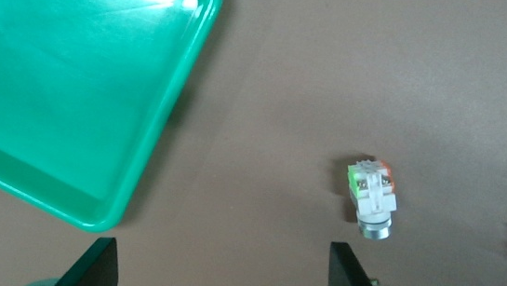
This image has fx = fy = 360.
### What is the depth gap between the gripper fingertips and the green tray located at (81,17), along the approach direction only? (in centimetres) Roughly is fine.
Approx. 15 cm.

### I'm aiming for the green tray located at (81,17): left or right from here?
Left.

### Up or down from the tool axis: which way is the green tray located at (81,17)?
Up.

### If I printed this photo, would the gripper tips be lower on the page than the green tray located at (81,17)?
Yes.

